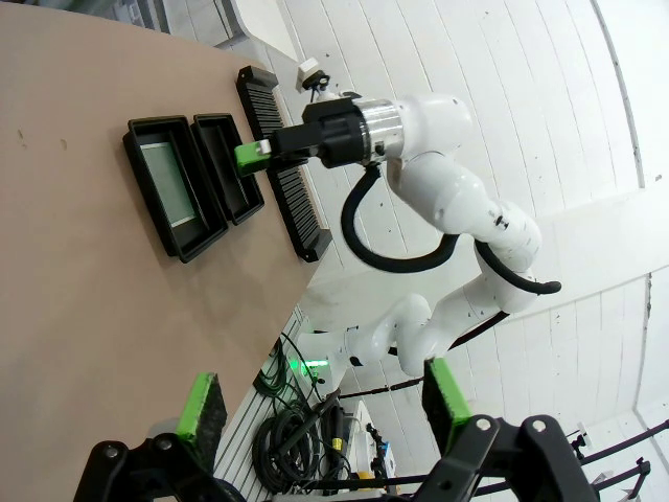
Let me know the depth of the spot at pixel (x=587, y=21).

About 150.0 centimetres

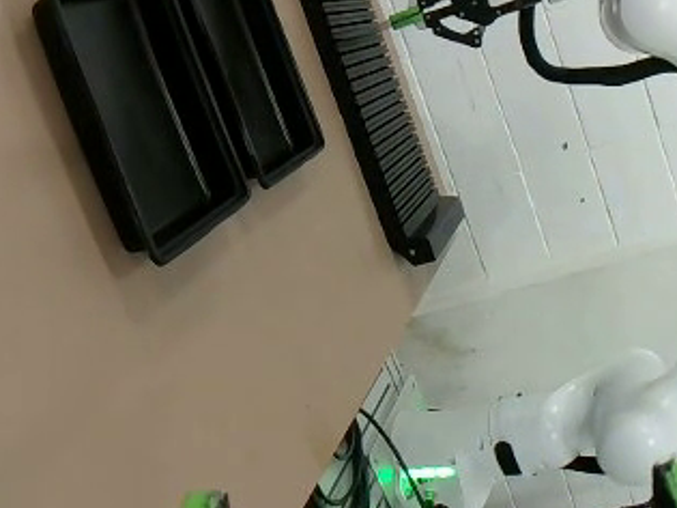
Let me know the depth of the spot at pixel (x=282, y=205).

About 67.8 centimetres

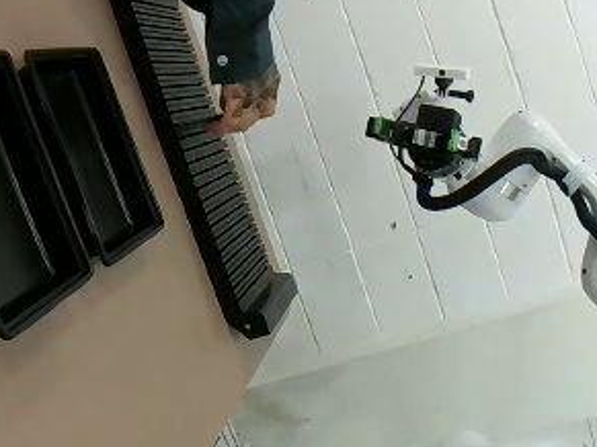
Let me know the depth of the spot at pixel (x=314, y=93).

About 202.7 centimetres

